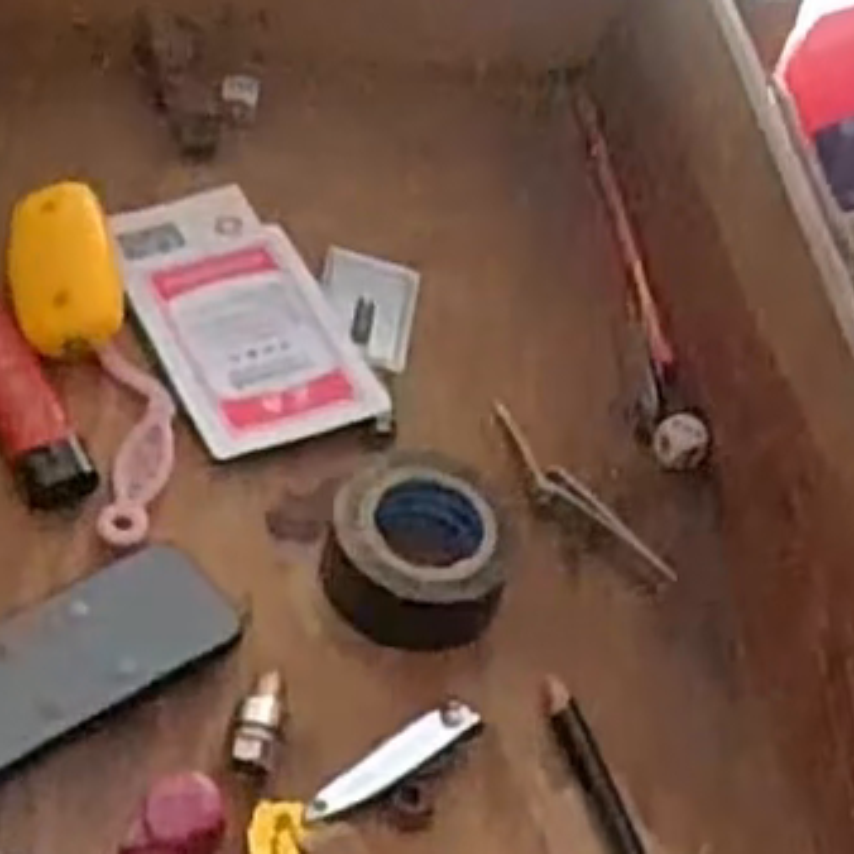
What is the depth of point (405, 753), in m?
0.397
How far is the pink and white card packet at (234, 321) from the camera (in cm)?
50.2
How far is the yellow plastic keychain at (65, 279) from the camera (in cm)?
48.7
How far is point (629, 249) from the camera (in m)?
0.556
